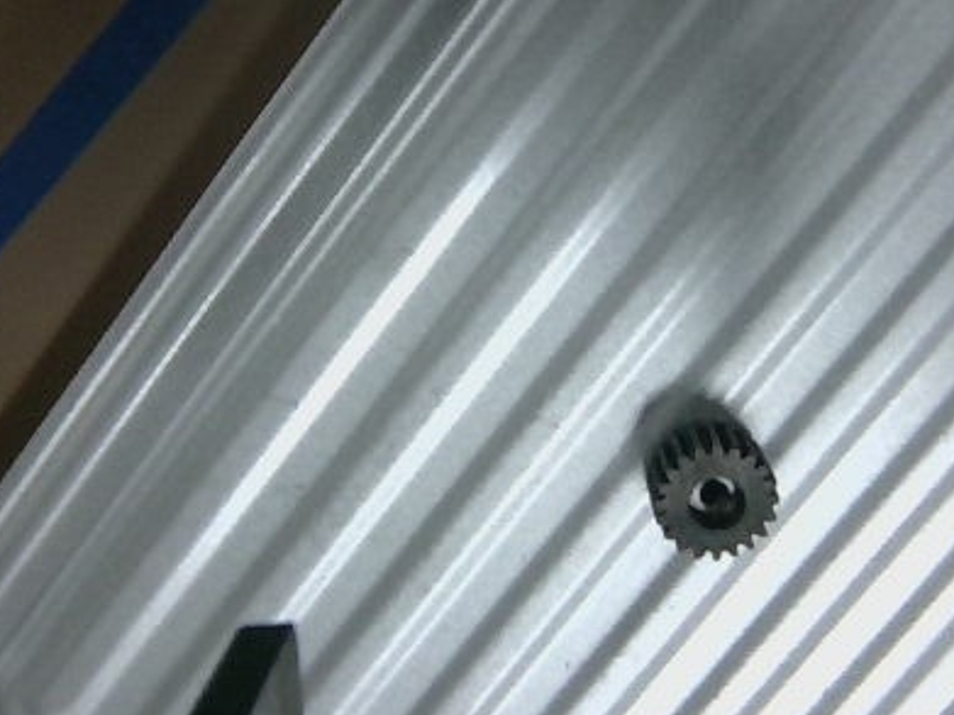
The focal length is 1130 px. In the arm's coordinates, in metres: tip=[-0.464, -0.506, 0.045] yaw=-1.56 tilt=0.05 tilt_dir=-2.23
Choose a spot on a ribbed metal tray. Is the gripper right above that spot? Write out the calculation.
Ribbed metal tray: pixel (784, 74)
Going straight down, the gripper lands at: (611, 521)
Offset right in the image ≈ 0.031 m
Offset up in the image ≈ 0.079 m
Image right, in the arm's axes = (cos(yaw), sin(yaw)) = (cos(-1.56), sin(-1.56)) = (0.011, -1.000)
Image up, in the arm's axes = (-sin(yaw), cos(yaw)) = (1.000, 0.011)
Move = offset right · image right + offset up · image up = 0.031 · (0.011, -1.000) + 0.079 · (1.000, 0.011) = (0.079, -0.030) m
New position = tip + move = (-0.464, -0.506) + (0.079, -0.030) = (-0.385, -0.536) m
Length of the move = √(0.079² + (-0.030)²) = 0.085 m
Lined up (within 0.02 m)? 0.085 ≥ 0.02, so no
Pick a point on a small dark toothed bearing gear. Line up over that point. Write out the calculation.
Small dark toothed bearing gear: pixel (708, 472)
Going straight down, the gripper lands at: (611, 521)
Offset right in the image ≈ 0.016 m
Offset up in the image ≈ 0.014 m
Image right, in the arm's axes = (cos(yaw), sin(yaw)) = (cos(-1.56), sin(-1.56)) = (0.011, -1.000)
Image up, in the arm's axes = (-sin(yaw), cos(yaw)) = (1.000, 0.011)
Move = offset right · image right + offset up · image up = 0.016 · (0.011, -1.000) + 0.014 · (1.000, 0.011) = (0.014, -0.016) m
New position = tip + move = (-0.464, -0.506) + (0.014, -0.016) = (-0.450, -0.522) m
Length of the move = √(0.014² + (-0.016)²) = 0.021 m
Lined up already (within 0.02 m)? 0.021 ≥ 0.02, so no
